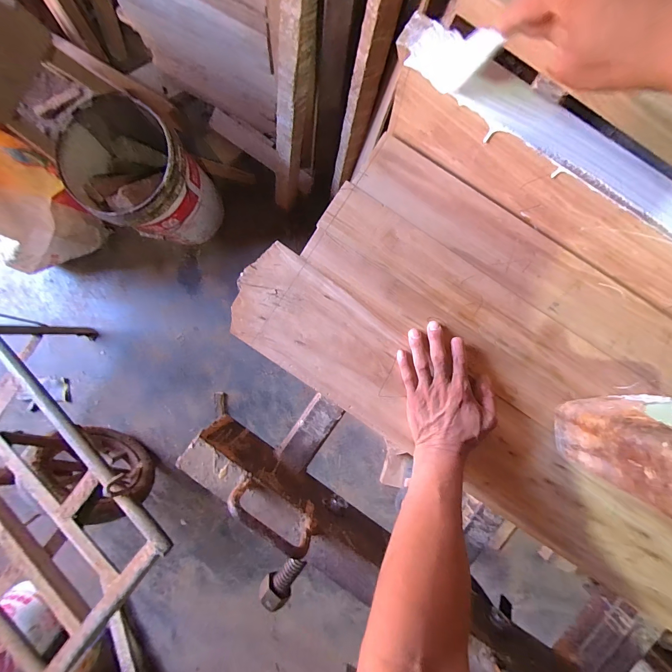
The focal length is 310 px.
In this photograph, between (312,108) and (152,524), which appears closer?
(152,524)

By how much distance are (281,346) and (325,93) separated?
29.54 inches

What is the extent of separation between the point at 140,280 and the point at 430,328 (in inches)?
47.73

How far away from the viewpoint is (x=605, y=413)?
0.376 m

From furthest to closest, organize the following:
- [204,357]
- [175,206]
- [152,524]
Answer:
[204,357]
[175,206]
[152,524]

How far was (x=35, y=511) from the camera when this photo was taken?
0.981 meters

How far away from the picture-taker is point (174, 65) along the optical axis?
1043 mm

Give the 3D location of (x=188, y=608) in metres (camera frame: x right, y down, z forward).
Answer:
(-0.629, 1.164, 1.341)

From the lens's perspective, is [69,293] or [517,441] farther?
[69,293]

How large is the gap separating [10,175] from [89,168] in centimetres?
21.9

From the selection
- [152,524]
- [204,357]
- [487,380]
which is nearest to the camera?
[487,380]

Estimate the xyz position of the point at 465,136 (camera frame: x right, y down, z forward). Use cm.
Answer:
(15.7, -24.3, 38.2)

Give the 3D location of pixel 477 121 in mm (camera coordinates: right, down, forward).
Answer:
(158, -238, 349)

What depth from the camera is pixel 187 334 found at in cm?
124.6

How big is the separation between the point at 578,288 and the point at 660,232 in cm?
11.7

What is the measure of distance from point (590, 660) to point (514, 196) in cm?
77.0

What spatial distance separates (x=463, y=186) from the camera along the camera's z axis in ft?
1.467

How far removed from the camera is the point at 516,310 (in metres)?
0.451

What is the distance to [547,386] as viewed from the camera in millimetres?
455

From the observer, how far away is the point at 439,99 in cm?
35.5

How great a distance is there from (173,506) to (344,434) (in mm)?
764

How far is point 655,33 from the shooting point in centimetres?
18.4

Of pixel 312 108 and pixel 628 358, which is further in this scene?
pixel 312 108
